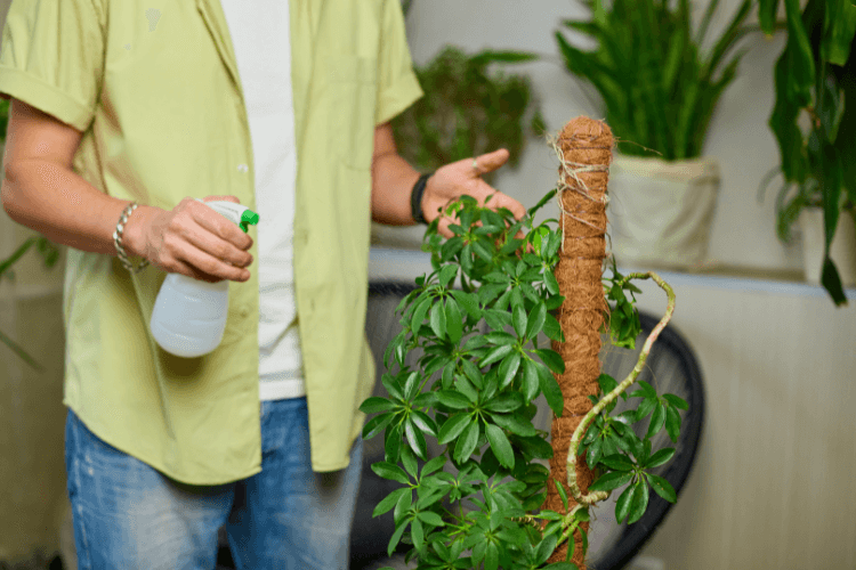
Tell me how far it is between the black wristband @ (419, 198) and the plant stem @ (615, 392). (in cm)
50.3 centimetres
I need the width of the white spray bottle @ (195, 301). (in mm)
83 millimetres
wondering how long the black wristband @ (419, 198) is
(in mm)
68 millimetres
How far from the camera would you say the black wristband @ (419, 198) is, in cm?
153.5 centimetres
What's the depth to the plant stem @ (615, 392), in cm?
114.1 centimetres
